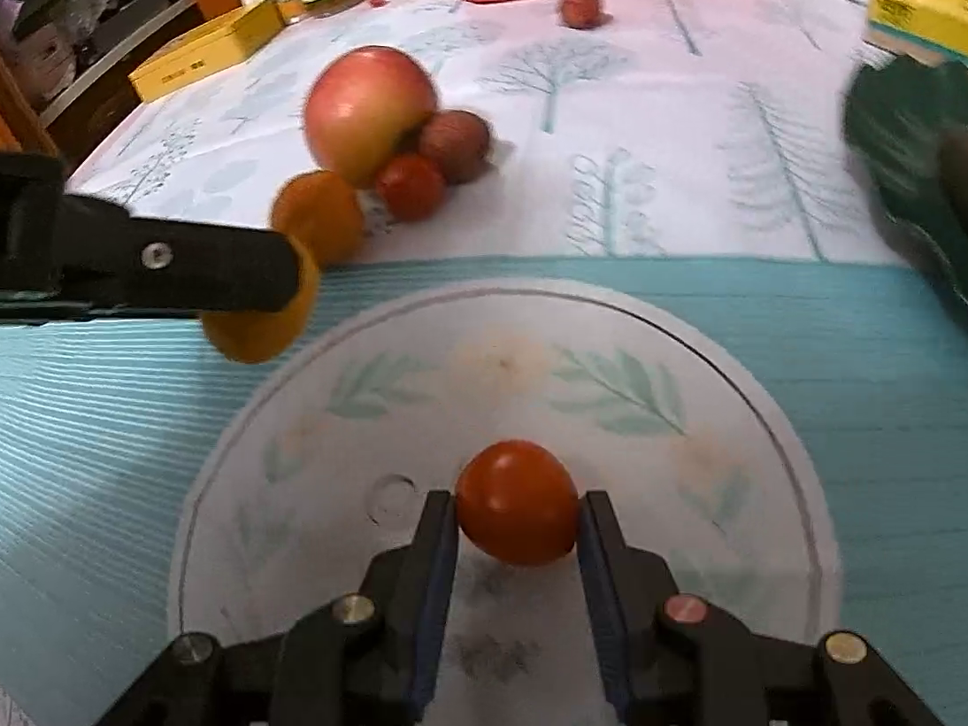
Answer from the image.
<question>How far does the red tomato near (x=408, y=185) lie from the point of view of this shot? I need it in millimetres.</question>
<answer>211 millimetres</answer>
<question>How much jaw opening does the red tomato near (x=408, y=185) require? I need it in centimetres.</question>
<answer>2.6 centimetres</answer>
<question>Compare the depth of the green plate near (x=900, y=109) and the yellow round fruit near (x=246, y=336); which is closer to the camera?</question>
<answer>the yellow round fruit</answer>
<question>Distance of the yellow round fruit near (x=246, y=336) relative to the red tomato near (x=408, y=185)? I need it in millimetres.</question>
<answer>117 millimetres</answer>
